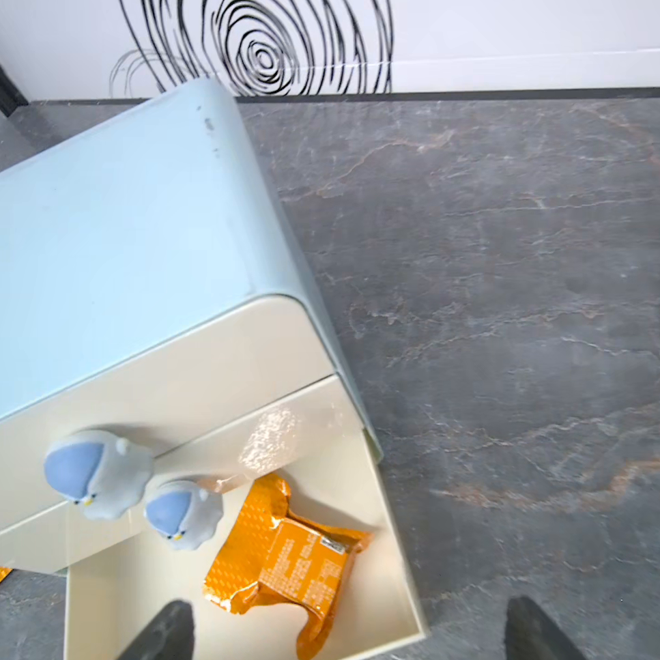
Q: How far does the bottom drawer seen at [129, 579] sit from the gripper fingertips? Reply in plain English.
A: The distance from the fingertips to the bottom drawer is 0.23 metres.
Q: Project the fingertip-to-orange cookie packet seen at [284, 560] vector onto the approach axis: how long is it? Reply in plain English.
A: To be level with the orange cookie packet seen at [284, 560], the gripper must still advance 0.11 metres.
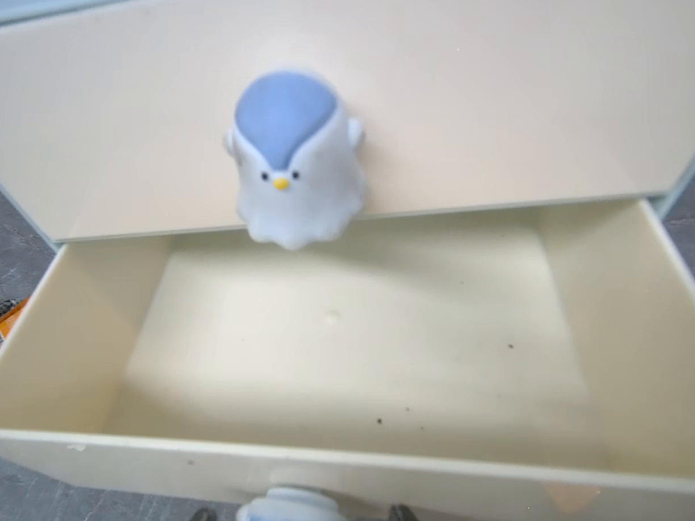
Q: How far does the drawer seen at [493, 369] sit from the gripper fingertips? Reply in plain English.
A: The distance from the fingertips to the drawer is 0.08 metres.
